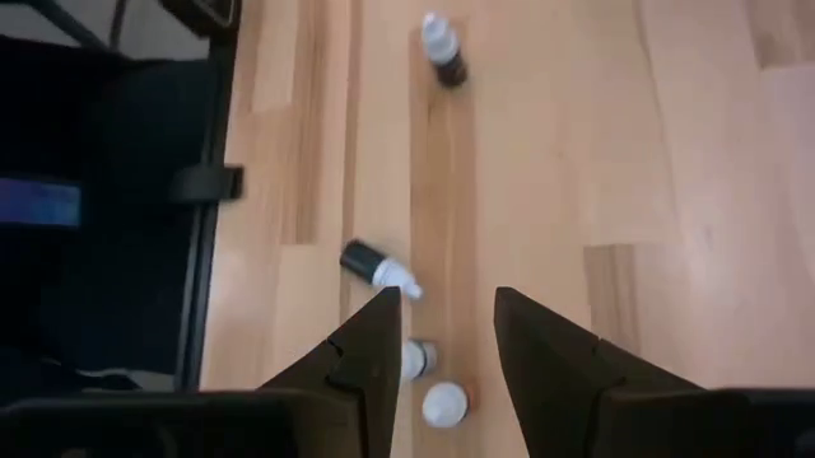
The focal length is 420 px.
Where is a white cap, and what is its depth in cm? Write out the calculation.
Location: (446, 405)
Edges: (423, 404), (467, 404)
Apparent span = 467 - 423 = 44 px
Actual span ≈ 1.9 cm
Distance = focal length * actual span / apparent span = 420 * 1.9 / 44 = 18.1 cm
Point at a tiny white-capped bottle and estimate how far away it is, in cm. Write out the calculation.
Location: (372, 266)
Edges: (343, 250), (421, 293)
Apparent span = sqrt((421 - 343)^2 + (293 - 250)^2) = 89 px
Actual span ≈ 4.9 cm
Distance = focal length * actual span / apparent span = 420 * 4.9 / 89 = 23.1 cm
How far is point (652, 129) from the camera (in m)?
0.207
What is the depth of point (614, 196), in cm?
20.6
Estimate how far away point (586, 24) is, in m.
0.232
